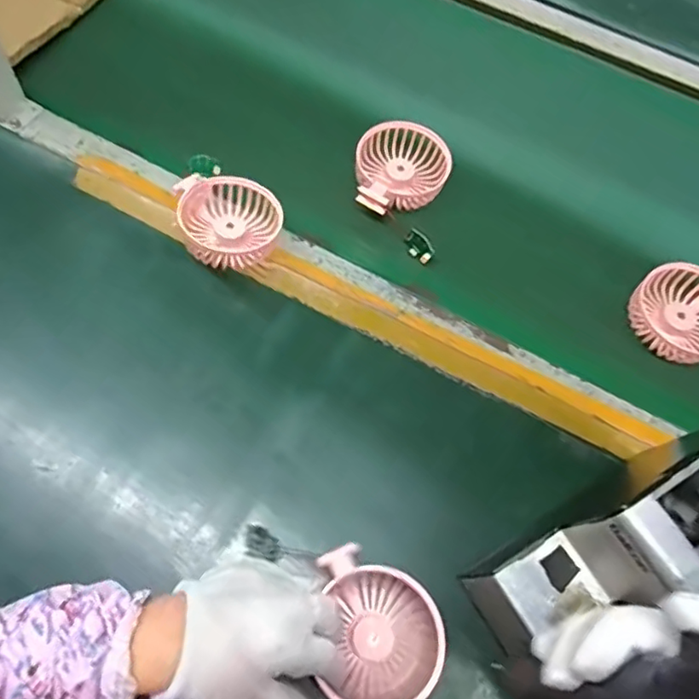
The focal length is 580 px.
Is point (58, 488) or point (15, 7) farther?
point (15, 7)

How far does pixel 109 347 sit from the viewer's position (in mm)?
480

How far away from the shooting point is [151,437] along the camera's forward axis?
451 mm

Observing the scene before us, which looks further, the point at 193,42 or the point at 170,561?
the point at 193,42

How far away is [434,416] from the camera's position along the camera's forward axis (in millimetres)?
475

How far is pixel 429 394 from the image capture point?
482 mm

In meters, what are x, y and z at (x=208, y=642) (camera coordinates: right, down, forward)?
(-0.080, 0.167, 0.323)

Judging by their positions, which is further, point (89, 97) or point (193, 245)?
point (89, 97)

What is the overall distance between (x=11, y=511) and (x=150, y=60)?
21.23 inches

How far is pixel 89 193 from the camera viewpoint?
0.536 m

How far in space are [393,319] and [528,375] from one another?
0.401 feet

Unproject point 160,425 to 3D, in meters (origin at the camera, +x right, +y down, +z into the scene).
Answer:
(-0.152, 0.062, 0.456)

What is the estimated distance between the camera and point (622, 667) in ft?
0.724

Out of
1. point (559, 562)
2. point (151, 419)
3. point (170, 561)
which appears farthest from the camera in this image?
point (151, 419)

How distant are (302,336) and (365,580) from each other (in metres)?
0.202

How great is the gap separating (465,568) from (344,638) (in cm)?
10.2

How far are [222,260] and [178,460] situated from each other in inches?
6.80

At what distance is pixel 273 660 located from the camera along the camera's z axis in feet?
1.071

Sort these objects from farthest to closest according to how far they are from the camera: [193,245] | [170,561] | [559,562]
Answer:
[193,245] > [170,561] > [559,562]

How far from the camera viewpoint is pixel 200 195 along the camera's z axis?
0.517 metres

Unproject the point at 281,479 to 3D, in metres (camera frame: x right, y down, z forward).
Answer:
(-0.053, 0.101, 0.445)

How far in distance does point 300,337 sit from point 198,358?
88 millimetres

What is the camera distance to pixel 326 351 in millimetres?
492
